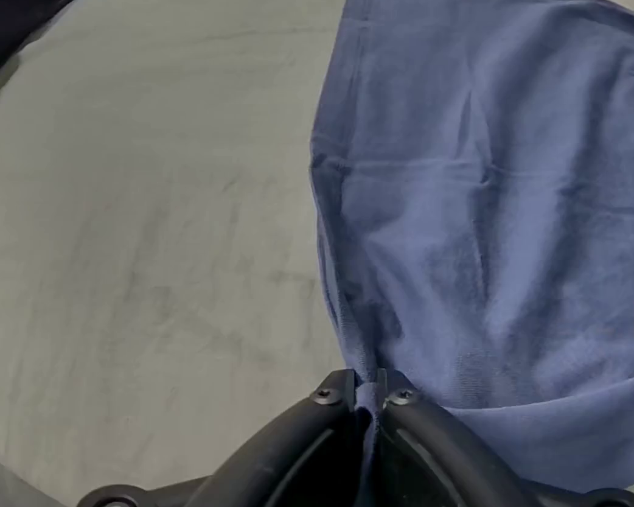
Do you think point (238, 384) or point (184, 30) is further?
point (184, 30)

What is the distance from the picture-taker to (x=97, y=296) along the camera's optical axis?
15.5 centimetres

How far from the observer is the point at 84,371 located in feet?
0.46

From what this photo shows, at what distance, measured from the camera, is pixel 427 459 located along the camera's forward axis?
0.218 feet

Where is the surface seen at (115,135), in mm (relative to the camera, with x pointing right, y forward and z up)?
(-136, 198, 74)

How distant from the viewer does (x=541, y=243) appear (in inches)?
5.18

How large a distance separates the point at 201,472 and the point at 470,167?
0.18 m

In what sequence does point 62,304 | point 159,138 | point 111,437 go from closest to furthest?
1. point 111,437
2. point 62,304
3. point 159,138

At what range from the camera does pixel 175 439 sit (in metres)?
0.13

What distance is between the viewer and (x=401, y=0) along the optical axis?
0.745 ft

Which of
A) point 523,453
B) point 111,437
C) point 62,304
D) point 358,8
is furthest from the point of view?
point 358,8

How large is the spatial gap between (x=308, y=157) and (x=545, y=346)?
0.466 ft

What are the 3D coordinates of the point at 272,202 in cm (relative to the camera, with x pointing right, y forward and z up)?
(-2.2, 16.4, 2.4)

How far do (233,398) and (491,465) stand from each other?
0.10 meters

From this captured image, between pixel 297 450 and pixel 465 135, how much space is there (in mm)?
162

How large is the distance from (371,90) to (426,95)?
3.2 cm

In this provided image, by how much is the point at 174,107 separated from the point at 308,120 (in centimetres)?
9.2

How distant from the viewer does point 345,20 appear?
221 millimetres

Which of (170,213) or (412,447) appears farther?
(170,213)

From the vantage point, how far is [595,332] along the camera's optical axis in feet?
0.37

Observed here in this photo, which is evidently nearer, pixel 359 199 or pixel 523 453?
pixel 523 453

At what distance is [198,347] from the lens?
14.1cm

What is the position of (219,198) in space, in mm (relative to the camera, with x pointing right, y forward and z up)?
(-49, 168, 26)
